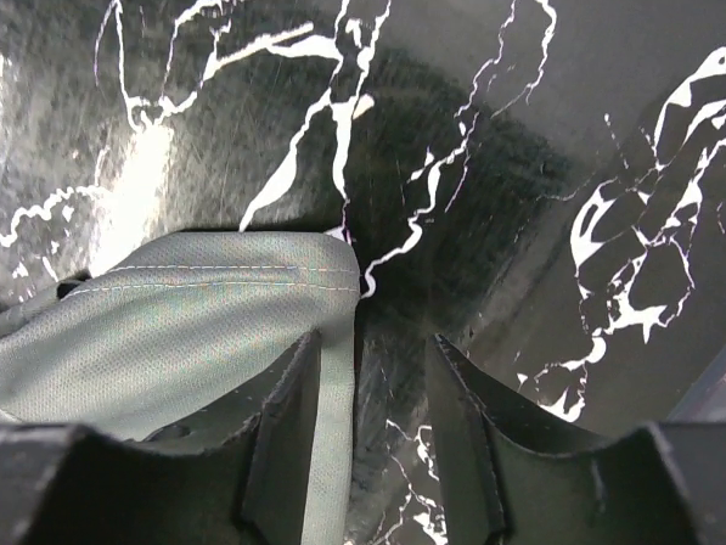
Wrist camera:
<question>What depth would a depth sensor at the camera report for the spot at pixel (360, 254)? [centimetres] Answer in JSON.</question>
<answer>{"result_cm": 16.3}</answer>
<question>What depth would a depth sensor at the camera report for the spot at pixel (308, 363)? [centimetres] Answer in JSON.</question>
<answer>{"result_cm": 12.4}</answer>
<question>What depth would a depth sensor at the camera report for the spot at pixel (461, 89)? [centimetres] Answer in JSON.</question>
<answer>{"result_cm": 14.7}</answer>
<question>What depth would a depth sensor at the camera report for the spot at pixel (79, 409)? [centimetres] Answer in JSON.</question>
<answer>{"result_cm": 17.5}</answer>
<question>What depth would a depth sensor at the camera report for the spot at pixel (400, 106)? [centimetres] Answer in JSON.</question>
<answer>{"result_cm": 14.9}</answer>
